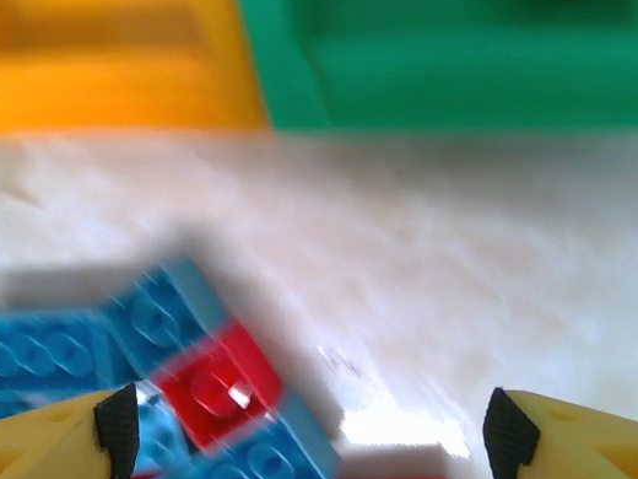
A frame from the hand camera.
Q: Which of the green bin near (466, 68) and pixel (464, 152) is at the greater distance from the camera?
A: Pixel (464, 152)
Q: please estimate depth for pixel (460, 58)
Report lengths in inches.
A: 4.8 in
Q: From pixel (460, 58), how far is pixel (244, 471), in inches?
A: 5.9 in
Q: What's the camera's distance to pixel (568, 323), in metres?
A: 0.167 m
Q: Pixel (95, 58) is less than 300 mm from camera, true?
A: Yes
